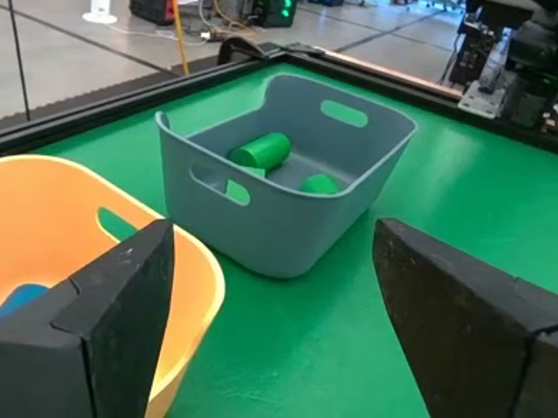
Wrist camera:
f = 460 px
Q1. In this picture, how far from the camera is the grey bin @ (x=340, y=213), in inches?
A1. 11.7 in.

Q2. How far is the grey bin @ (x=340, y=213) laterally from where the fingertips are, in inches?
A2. Right: 2.4 in.

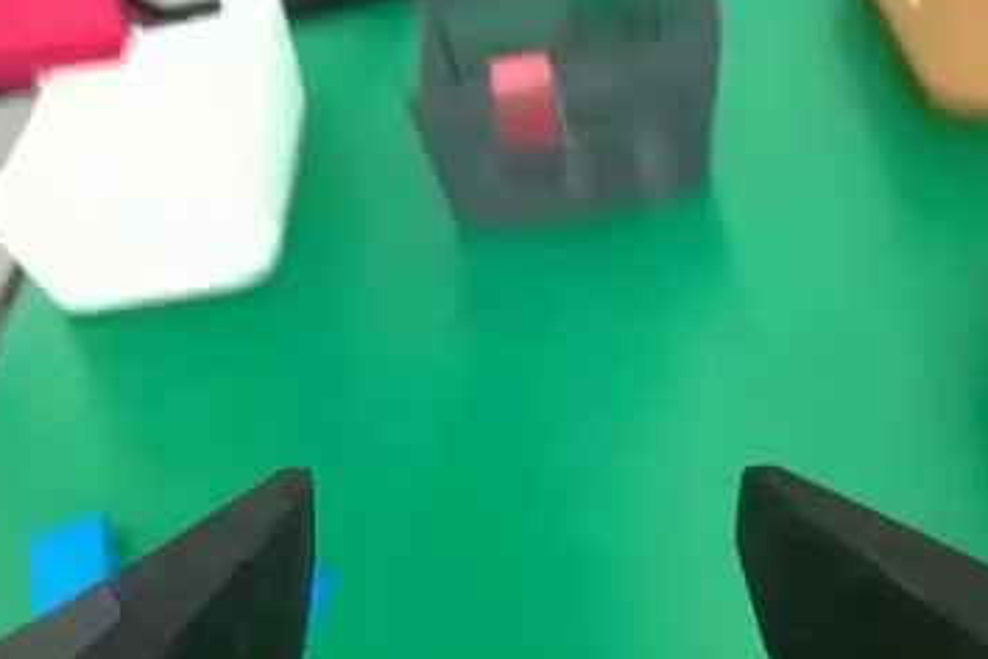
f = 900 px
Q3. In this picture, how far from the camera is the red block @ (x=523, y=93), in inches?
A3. 14.0 in.

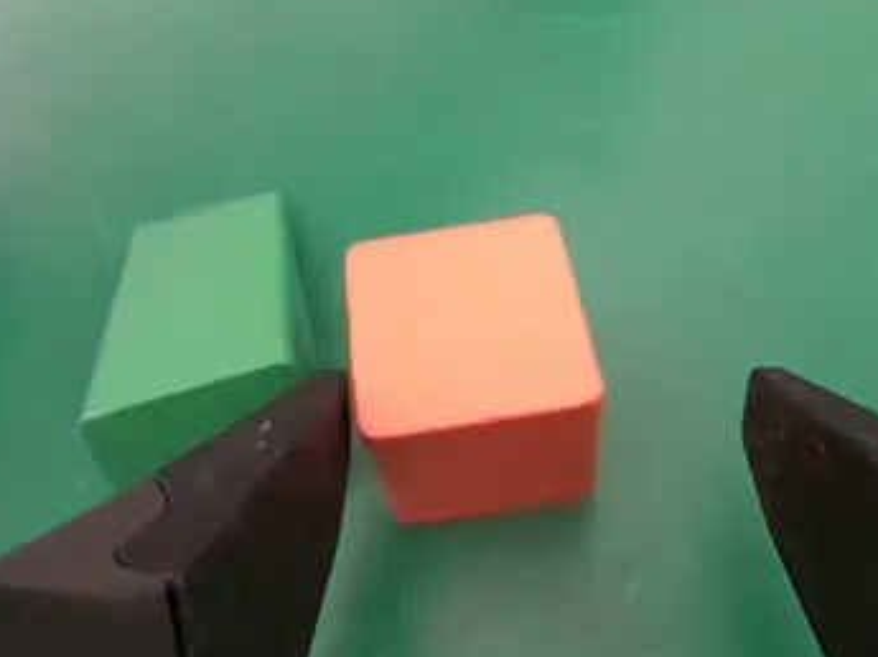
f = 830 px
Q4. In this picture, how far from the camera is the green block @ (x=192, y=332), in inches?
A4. 4.7 in.

